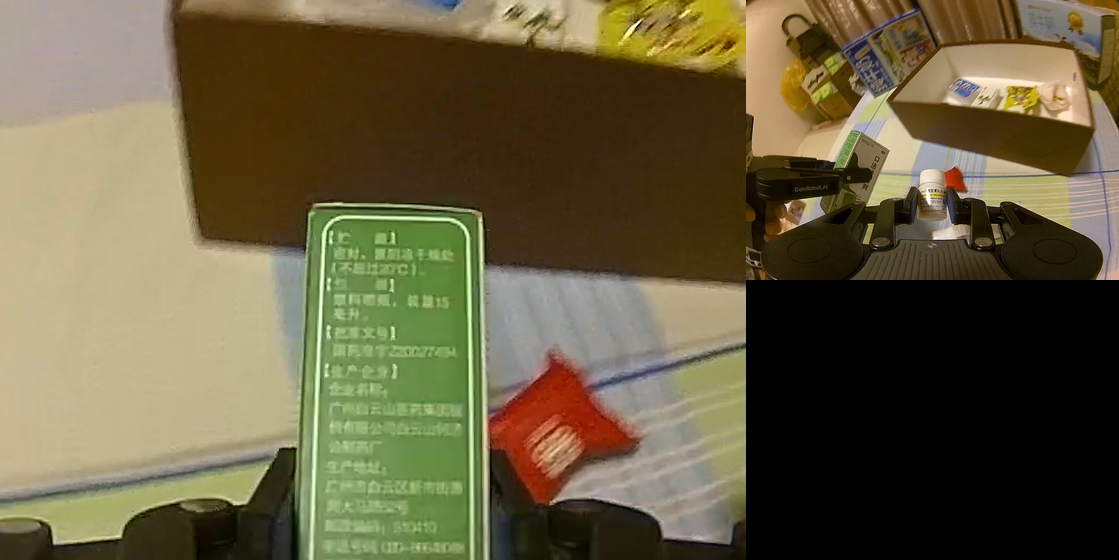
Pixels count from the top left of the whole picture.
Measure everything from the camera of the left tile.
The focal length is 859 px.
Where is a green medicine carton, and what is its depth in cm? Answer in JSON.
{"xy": [394, 404], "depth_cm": 13.2}
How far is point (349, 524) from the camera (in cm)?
12.5
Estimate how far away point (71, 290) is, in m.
0.312
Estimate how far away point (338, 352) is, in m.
0.135
